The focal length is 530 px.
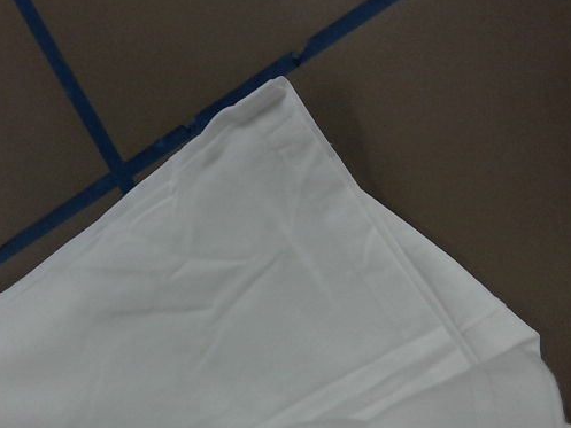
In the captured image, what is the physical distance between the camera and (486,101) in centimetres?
27.8

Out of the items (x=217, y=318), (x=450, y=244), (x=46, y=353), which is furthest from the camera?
(x=46, y=353)

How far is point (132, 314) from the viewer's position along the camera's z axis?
1.038 ft

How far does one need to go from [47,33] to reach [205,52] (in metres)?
0.104

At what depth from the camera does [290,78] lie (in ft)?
0.974

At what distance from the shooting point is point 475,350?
272 millimetres

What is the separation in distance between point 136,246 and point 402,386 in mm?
168

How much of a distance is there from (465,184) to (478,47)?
7.3cm

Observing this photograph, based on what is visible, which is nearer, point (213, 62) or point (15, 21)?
point (213, 62)

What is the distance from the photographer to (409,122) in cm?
28.4

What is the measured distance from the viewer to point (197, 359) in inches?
12.13

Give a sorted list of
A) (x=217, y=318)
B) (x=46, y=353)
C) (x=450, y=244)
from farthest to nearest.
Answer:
(x=46, y=353) → (x=217, y=318) → (x=450, y=244)

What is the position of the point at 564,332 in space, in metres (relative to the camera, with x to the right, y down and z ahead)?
(0.143, 0.061, 0.265)

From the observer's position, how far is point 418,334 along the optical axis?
281mm

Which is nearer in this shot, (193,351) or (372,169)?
(372,169)

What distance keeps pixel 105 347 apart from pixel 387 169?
0.196 m

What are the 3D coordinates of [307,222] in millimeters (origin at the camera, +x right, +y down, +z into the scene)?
(12, 4, 292)

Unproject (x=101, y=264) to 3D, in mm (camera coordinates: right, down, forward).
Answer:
(-108, 30, 317)

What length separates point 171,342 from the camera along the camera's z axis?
31.1 centimetres

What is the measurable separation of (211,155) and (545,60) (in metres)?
0.186

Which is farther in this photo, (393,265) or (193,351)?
(193,351)

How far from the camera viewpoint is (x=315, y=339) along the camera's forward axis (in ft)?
0.962

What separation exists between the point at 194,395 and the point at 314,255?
108mm
